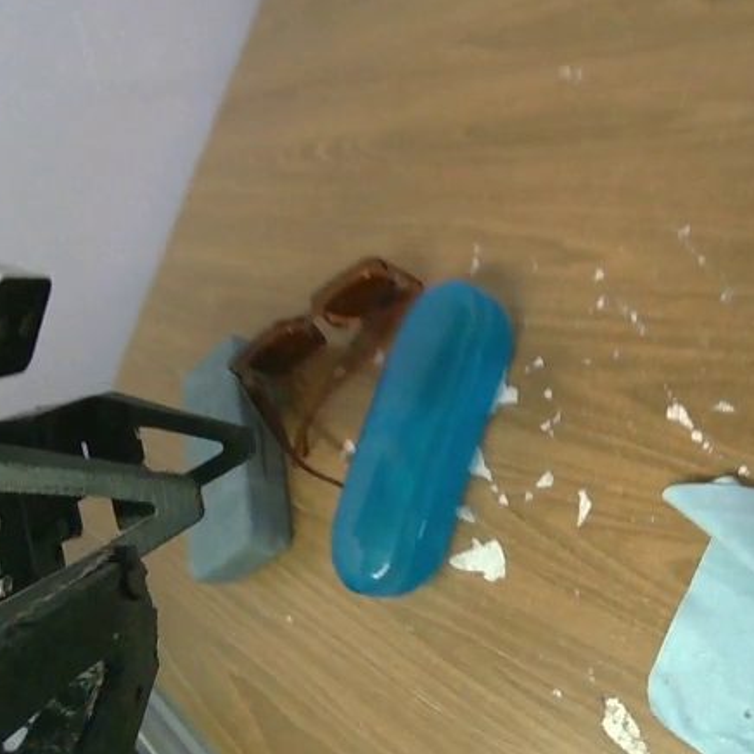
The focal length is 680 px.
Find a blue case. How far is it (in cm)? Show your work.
Position in the image: (448, 358)
Edge pixels: (370, 594), (471, 285)
Size in pixels = √((471 − 370)² + (594 − 285)²) = 325 px
True size ≈ 15.6 cm
Depth = focal length × true size ÷ size in pixels = 680 × 15.6 ÷ 325 = 32.6 cm
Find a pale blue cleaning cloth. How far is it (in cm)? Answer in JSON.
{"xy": [730, 687], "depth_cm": 24.0}
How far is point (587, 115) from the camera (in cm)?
37.0
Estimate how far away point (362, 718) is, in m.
0.34
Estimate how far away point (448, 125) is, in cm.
44.6
